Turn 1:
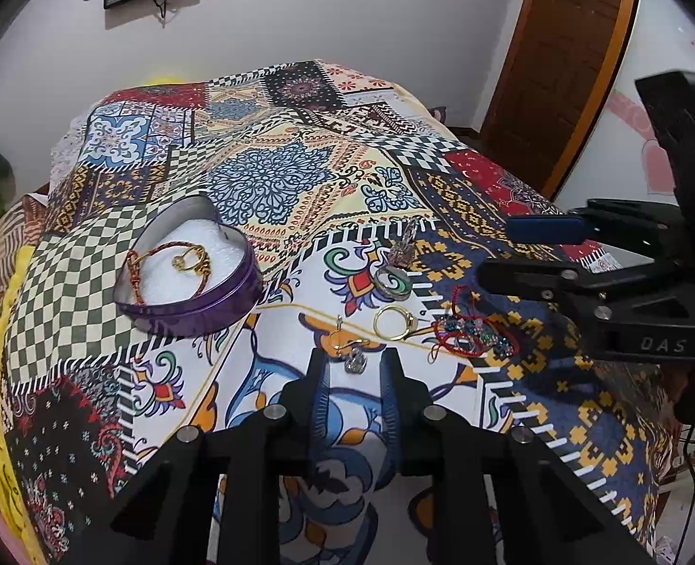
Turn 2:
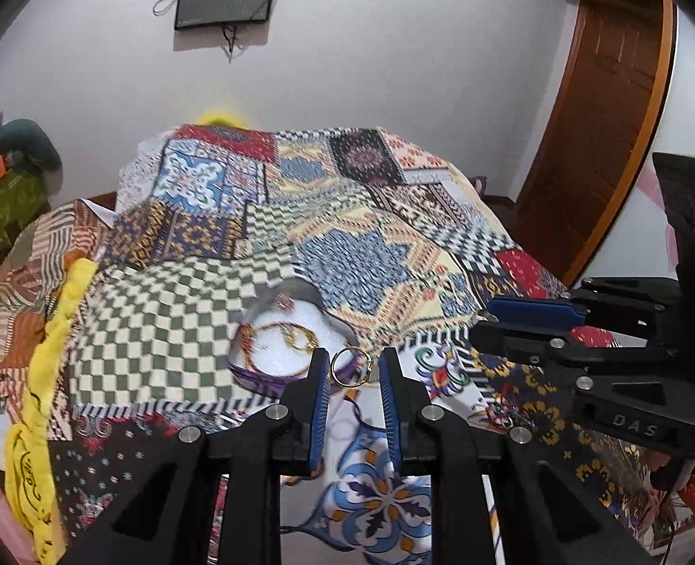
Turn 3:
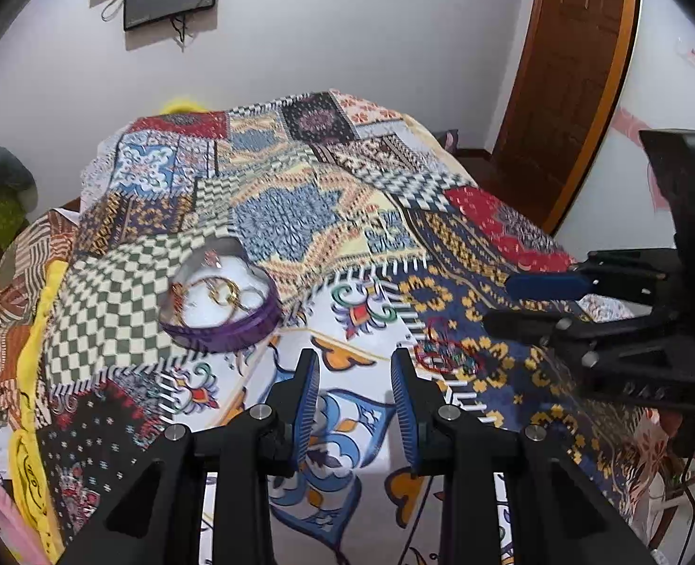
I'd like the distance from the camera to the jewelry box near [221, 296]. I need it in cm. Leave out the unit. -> 21.8
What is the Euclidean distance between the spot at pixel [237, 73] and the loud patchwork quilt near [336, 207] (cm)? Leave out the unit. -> 120.1
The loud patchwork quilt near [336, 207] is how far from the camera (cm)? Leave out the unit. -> 30.0
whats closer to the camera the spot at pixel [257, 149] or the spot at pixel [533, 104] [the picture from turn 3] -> spot at pixel [257, 149]
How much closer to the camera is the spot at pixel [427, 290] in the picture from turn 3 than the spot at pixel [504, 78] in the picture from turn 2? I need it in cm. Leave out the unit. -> 104.2
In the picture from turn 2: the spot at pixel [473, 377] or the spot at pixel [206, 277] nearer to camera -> spot at pixel [473, 377]
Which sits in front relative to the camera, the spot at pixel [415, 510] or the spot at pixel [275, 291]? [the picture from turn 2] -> spot at pixel [415, 510]
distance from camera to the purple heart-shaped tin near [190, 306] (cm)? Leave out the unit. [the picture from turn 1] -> 14.4
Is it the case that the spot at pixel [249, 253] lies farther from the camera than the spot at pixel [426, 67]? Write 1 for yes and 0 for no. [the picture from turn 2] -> 0
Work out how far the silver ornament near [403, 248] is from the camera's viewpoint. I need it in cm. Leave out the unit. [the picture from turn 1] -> 18.3
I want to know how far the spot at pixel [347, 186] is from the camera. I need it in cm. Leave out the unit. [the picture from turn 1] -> 21.7
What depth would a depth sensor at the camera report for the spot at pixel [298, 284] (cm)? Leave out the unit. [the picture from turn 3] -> 24.7
